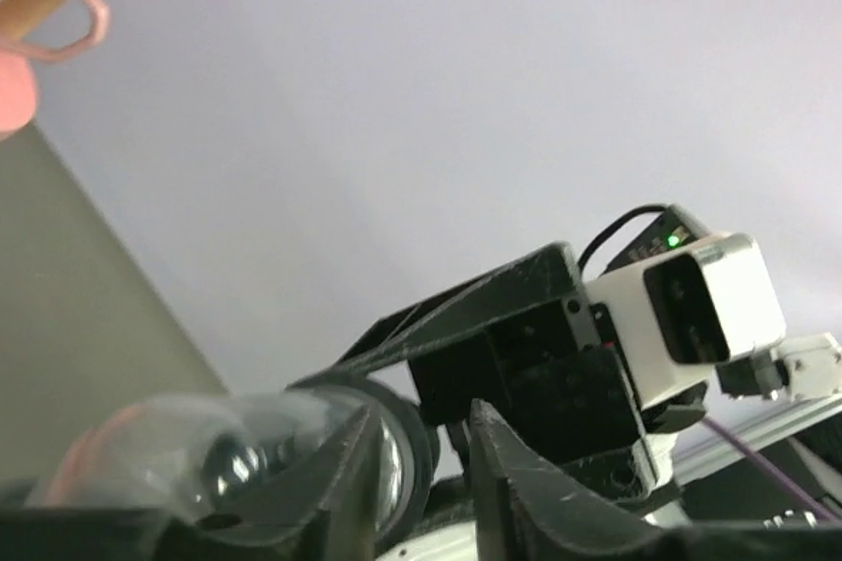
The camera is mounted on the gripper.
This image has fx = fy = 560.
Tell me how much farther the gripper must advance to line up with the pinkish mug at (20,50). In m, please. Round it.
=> About 0.24 metres.
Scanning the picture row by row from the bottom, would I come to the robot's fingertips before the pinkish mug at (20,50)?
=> Yes.
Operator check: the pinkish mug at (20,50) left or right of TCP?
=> That's left.
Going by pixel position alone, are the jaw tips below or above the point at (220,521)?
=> In the camera image, the jaw tips are above the point at (220,521).
